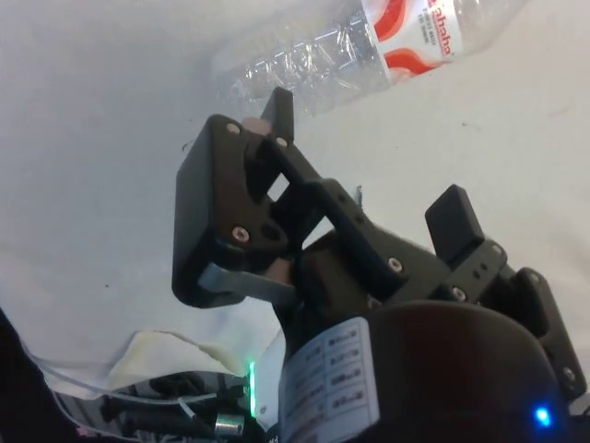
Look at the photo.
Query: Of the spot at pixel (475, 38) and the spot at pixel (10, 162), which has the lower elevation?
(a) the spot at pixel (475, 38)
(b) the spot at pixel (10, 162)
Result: (b) the spot at pixel (10, 162)
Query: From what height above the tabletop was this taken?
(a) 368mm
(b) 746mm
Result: (a) 368mm
